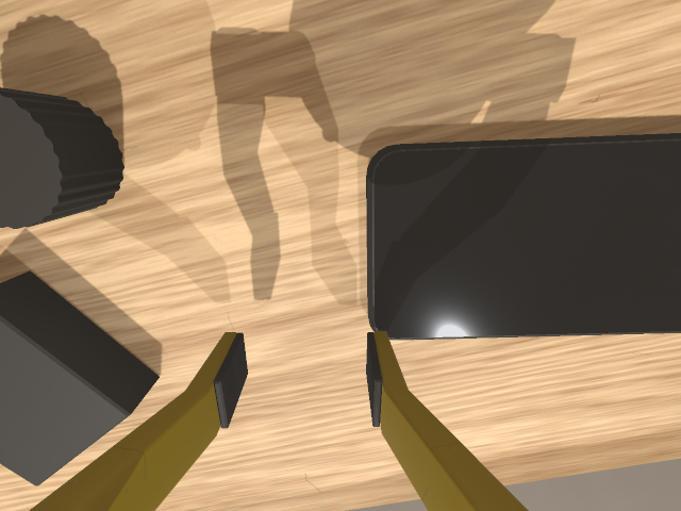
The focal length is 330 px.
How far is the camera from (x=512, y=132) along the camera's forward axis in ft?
0.336

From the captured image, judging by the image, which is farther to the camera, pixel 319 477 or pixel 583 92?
pixel 319 477

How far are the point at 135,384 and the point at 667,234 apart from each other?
0.633 ft

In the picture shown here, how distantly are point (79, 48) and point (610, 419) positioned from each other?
0.239m

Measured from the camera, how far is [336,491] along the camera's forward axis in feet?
0.520

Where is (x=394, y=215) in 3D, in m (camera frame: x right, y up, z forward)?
(0.017, 0.013, 0.104)

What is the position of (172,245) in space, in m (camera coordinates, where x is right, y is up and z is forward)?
(-0.060, 0.004, 0.116)

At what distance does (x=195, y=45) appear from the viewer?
3.76 inches

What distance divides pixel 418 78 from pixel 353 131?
0.080ft

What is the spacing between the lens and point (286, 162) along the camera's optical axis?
0.349 feet

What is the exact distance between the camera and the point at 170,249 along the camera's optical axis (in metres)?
0.117

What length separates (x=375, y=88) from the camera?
0.099m

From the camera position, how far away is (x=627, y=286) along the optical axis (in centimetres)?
11.1

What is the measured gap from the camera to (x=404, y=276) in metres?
0.111

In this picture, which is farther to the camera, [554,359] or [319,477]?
[319,477]

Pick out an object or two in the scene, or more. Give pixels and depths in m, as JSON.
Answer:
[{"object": "box", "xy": [57, 380], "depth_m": 0.111}, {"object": "cap", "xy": [53, 159], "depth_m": 0.082}, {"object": "phone", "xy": [525, 237], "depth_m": 0.106}]

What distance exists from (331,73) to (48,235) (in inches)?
4.45
